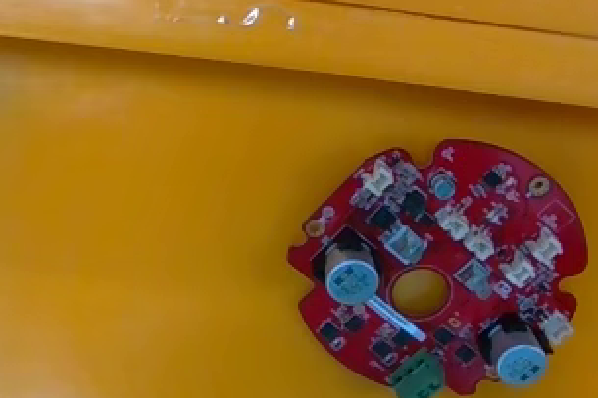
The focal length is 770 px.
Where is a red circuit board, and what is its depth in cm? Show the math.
Location: (508, 206)
Edges: (344, 362), (538, 168)
Size in pixels = √((538 − 344)² + (362 − 168)²) = 274 px
Real size ≈ 8.9 cm
Distance = focal length × real size ÷ size in pixels = 770 × 8.9 ÷ 274 = 25.0 cm
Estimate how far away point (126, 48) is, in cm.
17.3
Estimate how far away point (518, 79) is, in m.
0.174
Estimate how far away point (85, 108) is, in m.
0.238
